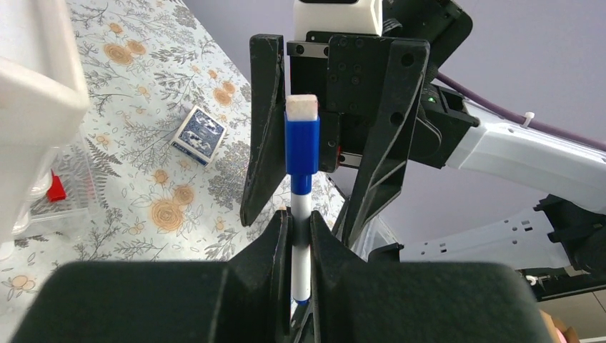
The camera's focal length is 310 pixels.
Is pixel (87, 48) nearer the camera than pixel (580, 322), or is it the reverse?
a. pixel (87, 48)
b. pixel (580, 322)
a
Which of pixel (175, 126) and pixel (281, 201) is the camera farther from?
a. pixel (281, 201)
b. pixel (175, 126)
a
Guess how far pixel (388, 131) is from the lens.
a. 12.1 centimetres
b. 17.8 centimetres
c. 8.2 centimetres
b
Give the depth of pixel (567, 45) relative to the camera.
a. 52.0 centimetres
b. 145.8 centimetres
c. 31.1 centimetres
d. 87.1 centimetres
a
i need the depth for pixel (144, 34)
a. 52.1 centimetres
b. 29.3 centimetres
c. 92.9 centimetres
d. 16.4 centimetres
a
